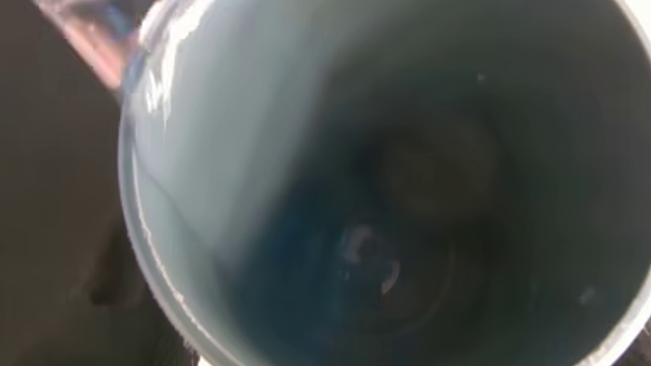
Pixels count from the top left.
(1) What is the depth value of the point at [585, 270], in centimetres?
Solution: 8.4cm
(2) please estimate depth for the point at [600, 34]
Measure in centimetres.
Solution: 7.6cm
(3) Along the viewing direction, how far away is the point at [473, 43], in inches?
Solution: 3.9in
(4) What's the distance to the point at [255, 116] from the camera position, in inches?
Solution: 4.1in
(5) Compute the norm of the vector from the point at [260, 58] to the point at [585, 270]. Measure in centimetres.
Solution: 6.3cm
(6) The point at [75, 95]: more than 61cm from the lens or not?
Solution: no
